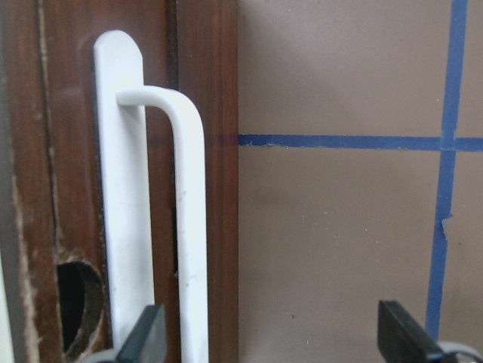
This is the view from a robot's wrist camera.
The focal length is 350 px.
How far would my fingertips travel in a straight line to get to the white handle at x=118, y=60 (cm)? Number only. 12.5
